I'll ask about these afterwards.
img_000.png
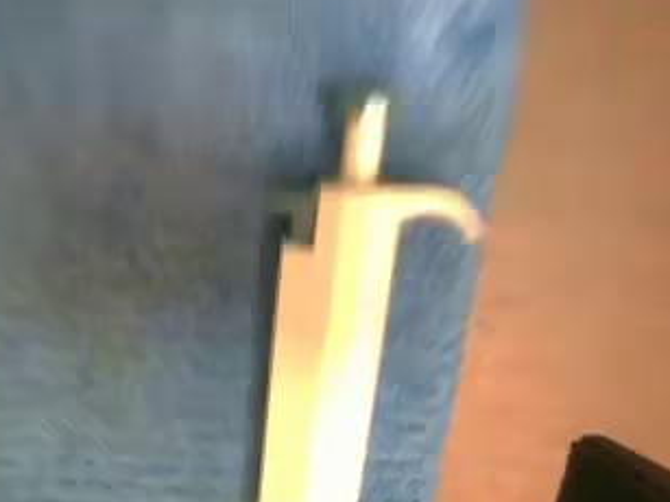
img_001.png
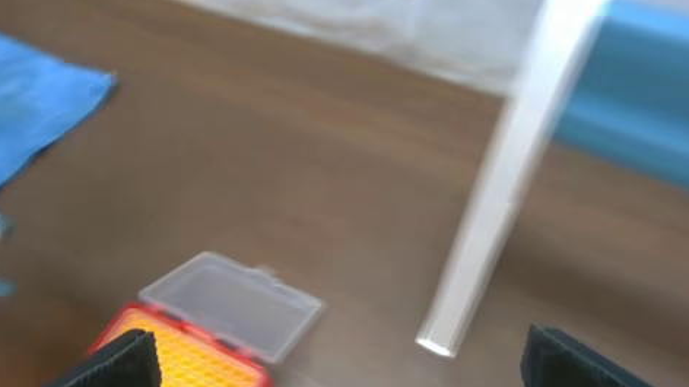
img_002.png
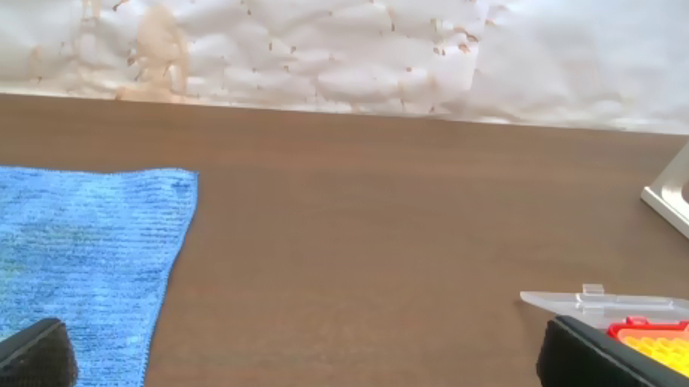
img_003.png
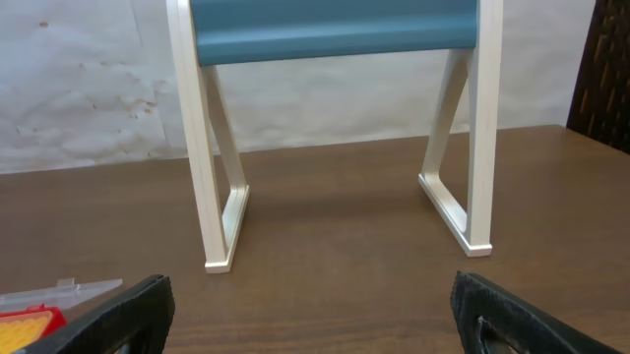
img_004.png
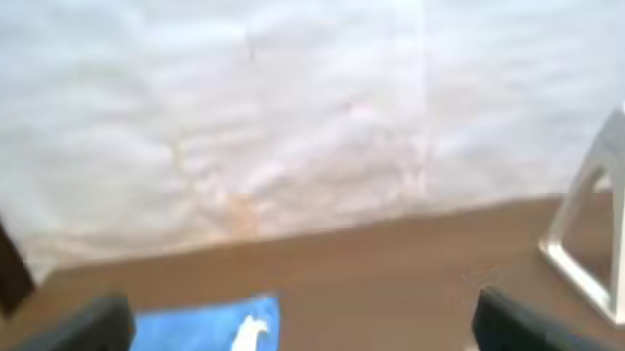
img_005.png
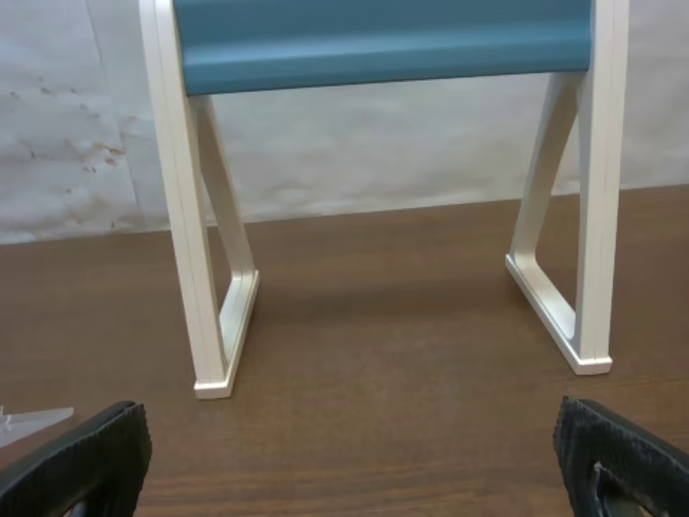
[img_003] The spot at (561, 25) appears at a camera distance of five hundred ninety-nine millimetres.
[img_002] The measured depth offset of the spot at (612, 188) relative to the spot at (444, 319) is one hundred ninety-six millimetres.
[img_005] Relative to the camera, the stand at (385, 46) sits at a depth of two hundred ninety-three millimetres.
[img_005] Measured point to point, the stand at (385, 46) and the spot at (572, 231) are three hundred sixty-three millimetres apart.
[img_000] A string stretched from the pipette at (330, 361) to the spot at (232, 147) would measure sixty-eight millimetres.
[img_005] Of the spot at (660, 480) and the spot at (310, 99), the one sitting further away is the spot at (310, 99).
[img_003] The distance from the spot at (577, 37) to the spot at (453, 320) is six hundred thirty-eight millimetres.
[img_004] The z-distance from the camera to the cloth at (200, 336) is five hundred thirty-one millimetres.
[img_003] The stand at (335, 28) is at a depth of two hundred ninety-two millimetres.
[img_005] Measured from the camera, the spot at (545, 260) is four hundred ninety-four millimetres away.
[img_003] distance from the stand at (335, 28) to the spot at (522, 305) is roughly two hundred seventy-five millimetres
